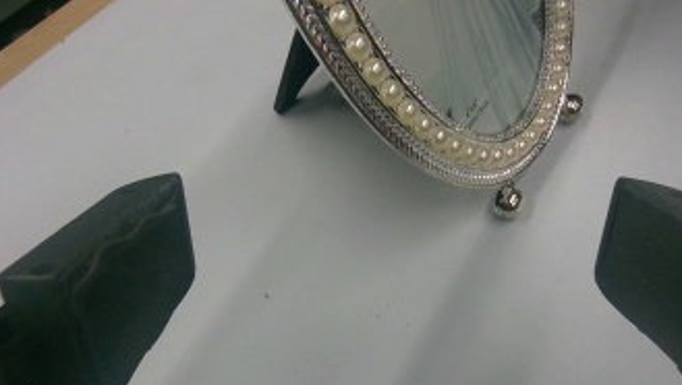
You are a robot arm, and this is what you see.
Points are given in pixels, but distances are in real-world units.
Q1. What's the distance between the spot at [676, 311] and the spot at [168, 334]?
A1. approx. 16.4 cm

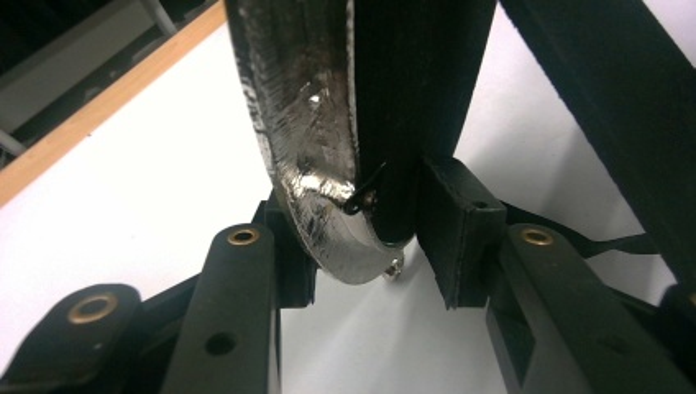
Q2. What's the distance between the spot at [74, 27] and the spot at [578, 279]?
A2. approx. 197.7 cm

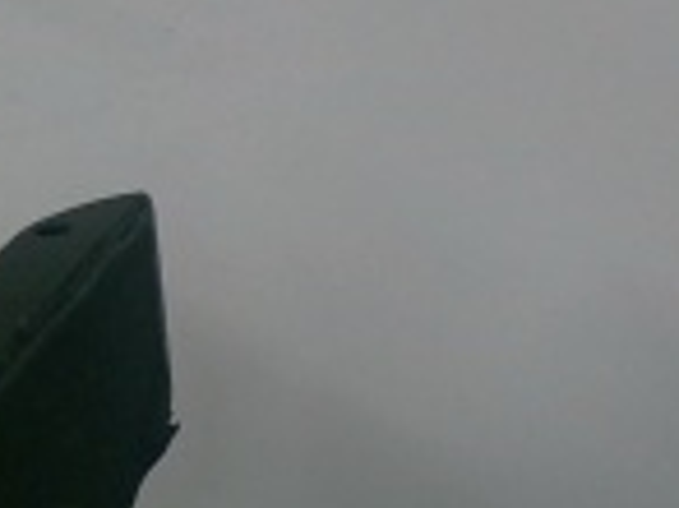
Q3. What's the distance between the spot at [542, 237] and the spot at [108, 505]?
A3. approx. 9.1 cm

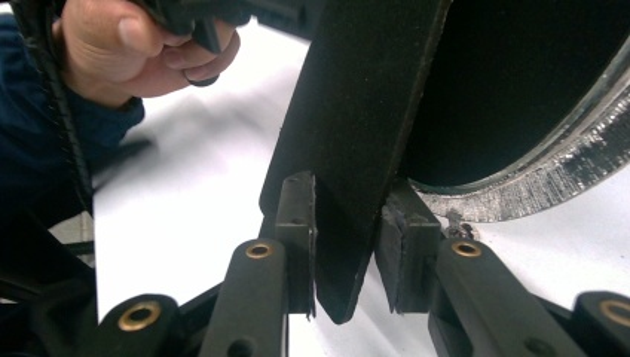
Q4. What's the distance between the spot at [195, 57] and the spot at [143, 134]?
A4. approx. 14.1 cm

